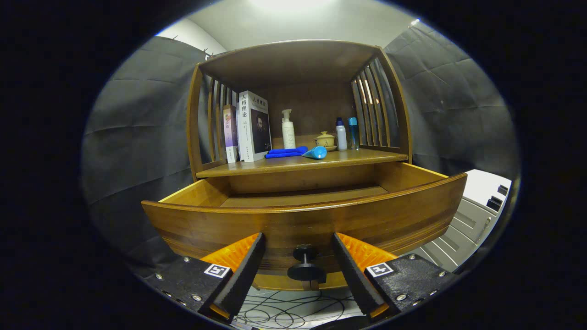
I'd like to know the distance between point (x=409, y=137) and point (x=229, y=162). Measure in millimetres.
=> 555 mm
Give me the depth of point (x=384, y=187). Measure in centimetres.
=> 38.6 cm
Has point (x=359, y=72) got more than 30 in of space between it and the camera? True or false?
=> false
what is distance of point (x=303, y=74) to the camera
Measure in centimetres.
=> 48.7 cm
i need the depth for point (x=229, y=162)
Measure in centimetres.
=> 49.5 cm
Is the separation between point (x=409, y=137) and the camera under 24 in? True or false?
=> true
